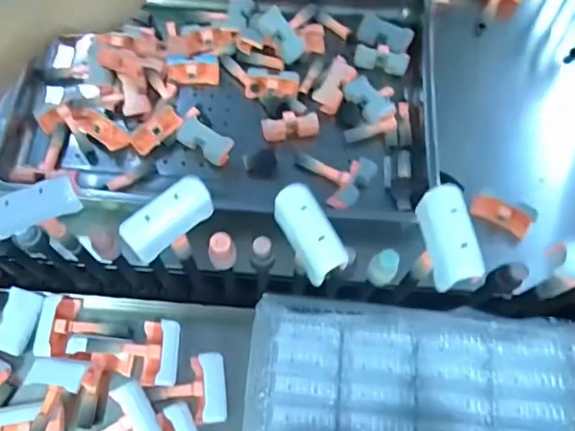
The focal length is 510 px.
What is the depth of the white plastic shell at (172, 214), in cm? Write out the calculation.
Edges: (129, 247), (206, 187)
Physical span: about 8.0 cm
Span in the image = sqrt((206 - 129)^2 + (247 - 187)^2) = 98 px
Distance = focal length * physical span / span in the image = 510 * 8.0 / 98 = 41.6 cm
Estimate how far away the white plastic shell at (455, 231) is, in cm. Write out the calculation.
Edges: (443, 183), (469, 283)
Physical span: about 8.1 cm
Span in the image = sqrt((469 - 443)^2 + (283 - 183)^2) = 103 px
Distance = focal length * physical span / span in the image = 510 * 8.1 / 103 = 40.1 cm
